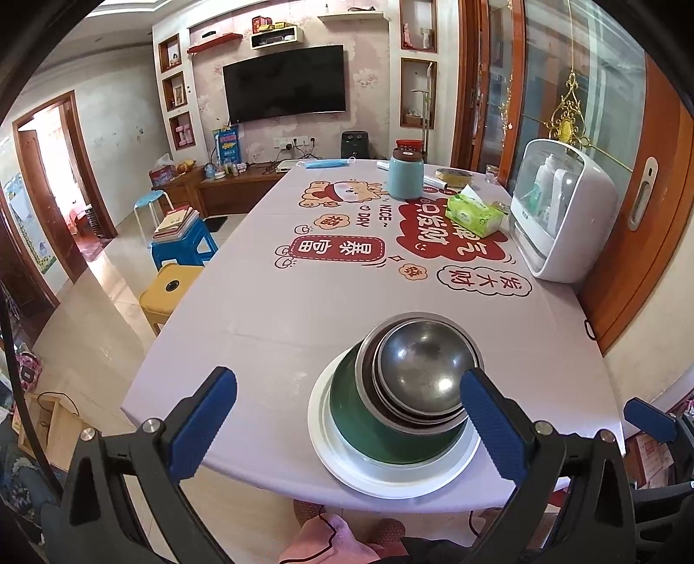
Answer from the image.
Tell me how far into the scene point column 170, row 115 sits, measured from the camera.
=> 177 cm.
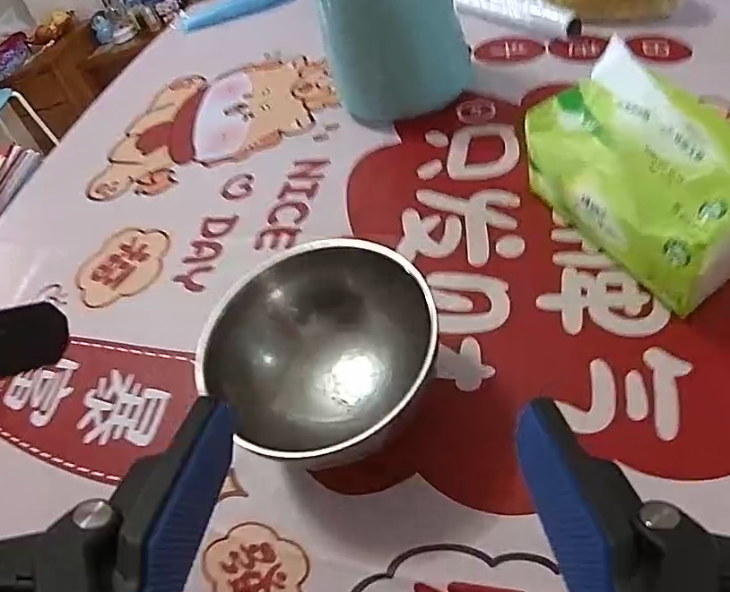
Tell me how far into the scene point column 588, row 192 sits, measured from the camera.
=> 26 cm.
